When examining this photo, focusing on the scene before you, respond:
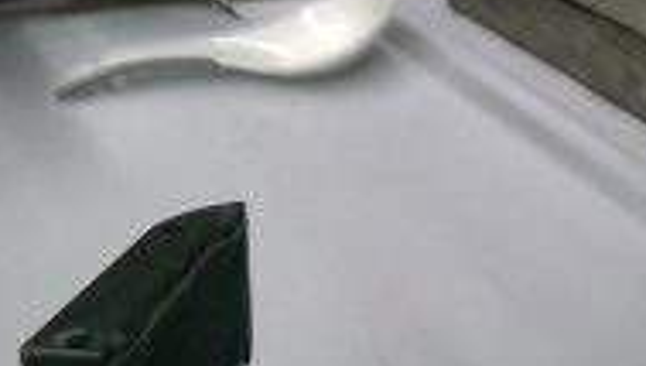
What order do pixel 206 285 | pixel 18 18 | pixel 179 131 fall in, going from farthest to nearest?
pixel 18 18
pixel 179 131
pixel 206 285

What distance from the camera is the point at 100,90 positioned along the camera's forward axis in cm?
30.6

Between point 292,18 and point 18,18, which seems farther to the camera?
point 18,18

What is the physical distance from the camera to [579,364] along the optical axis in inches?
6.90

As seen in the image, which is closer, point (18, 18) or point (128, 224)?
point (128, 224)

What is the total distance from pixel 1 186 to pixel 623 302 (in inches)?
8.31

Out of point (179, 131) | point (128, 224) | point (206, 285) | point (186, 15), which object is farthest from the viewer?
point (186, 15)

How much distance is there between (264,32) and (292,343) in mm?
138

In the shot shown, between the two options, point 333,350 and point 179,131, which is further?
point 179,131

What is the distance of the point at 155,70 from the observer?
1.010 feet

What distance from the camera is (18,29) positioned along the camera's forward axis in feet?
1.156

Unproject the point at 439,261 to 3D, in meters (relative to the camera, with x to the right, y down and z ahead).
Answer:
(0.033, 0.022, 0.208)

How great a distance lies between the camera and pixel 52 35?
0.343 meters

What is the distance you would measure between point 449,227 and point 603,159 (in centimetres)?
5.3

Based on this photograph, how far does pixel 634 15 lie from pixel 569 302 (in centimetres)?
12.8

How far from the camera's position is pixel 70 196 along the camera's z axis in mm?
264

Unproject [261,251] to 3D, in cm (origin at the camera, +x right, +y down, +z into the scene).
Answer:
(-1.7, 2.0, 22.7)

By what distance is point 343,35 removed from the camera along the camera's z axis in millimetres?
280

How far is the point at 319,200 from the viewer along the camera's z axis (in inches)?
9.30

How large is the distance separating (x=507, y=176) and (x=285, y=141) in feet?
0.256

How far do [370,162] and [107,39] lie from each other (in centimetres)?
14.8

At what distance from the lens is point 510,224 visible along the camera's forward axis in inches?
8.31

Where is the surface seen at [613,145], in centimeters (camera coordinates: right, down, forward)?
(9.1, -1.2, 22.3)
